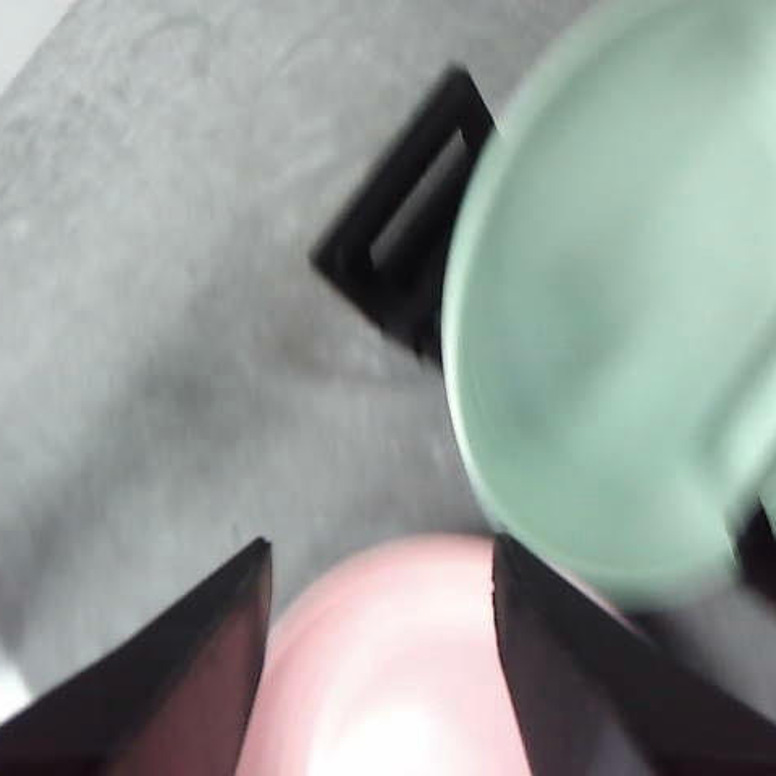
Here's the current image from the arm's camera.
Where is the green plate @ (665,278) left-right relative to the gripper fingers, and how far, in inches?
right 4.2 in

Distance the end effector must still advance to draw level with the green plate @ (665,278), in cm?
roughly 16.3 cm

